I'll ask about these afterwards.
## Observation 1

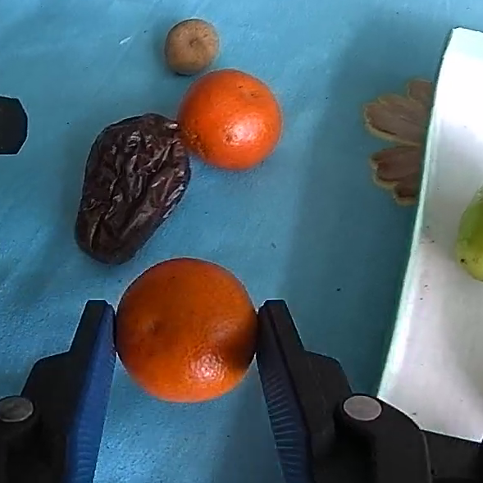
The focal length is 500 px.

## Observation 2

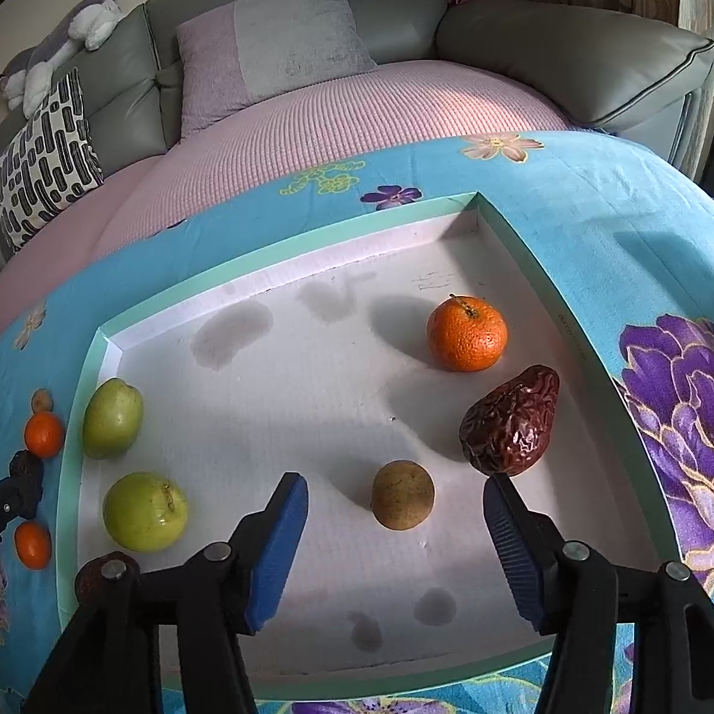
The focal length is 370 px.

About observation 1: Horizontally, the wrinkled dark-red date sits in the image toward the left.
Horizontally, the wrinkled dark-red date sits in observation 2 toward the right.
